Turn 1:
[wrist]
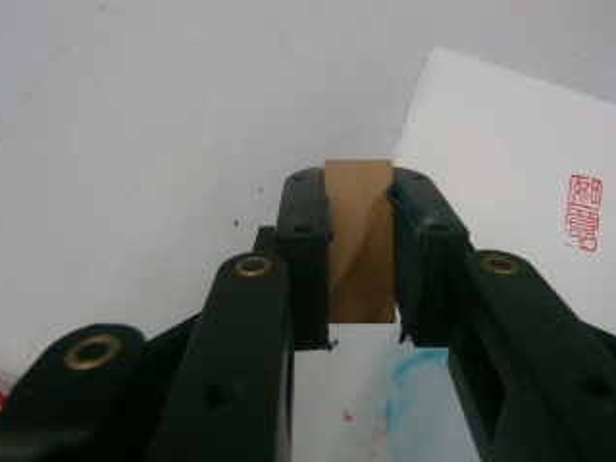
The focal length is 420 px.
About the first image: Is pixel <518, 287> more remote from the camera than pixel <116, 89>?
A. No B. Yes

A

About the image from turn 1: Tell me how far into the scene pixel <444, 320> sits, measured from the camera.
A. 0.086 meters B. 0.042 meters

A

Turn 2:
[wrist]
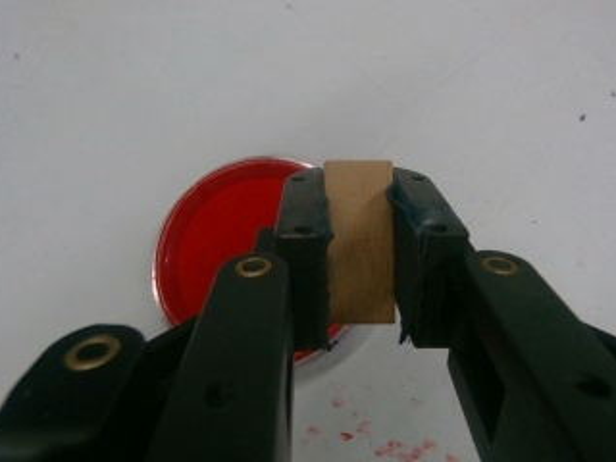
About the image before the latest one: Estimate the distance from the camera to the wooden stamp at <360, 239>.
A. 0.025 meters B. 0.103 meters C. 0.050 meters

B

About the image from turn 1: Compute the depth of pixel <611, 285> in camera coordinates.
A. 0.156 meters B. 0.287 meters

A

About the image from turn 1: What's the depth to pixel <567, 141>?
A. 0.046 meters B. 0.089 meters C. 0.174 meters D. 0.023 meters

C

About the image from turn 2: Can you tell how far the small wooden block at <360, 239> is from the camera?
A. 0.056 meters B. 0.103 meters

B

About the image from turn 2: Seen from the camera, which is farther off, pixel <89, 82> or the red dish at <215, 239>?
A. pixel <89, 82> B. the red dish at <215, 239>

A

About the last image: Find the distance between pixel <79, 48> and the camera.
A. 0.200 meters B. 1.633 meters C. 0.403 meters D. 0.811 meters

A

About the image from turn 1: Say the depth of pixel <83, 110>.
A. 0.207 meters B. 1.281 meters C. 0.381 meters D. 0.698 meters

A

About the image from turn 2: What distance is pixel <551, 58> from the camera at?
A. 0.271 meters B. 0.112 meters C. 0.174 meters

C

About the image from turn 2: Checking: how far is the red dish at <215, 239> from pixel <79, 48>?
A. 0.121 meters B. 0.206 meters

A

